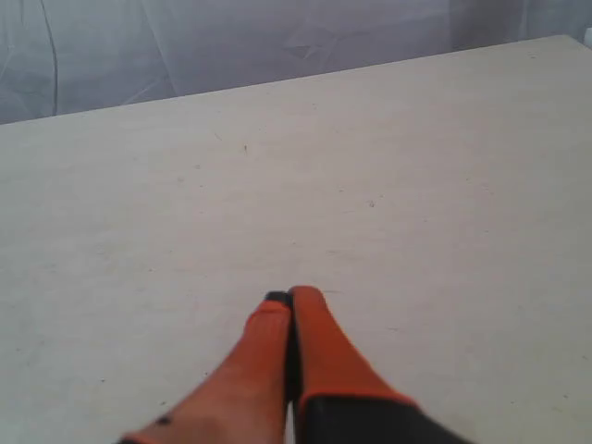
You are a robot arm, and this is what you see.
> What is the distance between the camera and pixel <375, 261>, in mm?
360 mm
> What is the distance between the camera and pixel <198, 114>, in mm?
630 mm
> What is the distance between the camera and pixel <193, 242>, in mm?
412 mm
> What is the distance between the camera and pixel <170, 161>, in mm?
537 mm
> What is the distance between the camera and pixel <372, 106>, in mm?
566 mm
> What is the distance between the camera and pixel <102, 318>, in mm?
356 mm
